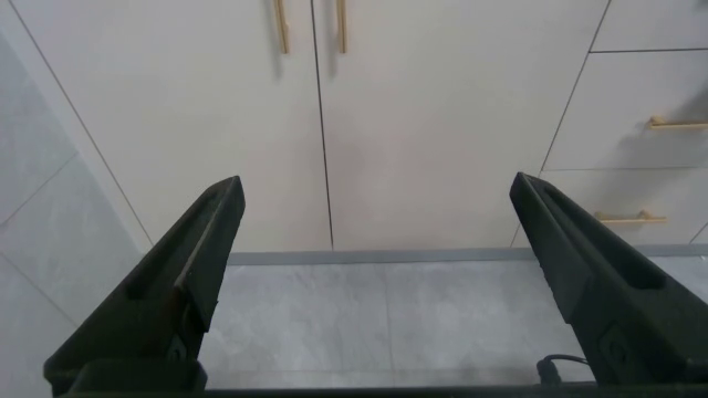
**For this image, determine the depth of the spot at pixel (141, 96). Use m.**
0.579

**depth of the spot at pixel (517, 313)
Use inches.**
33.6

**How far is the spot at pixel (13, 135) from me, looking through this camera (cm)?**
52.3

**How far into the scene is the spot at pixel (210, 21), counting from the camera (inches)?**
19.9

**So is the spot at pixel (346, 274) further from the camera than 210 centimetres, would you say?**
no

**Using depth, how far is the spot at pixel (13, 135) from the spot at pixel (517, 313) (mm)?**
1017

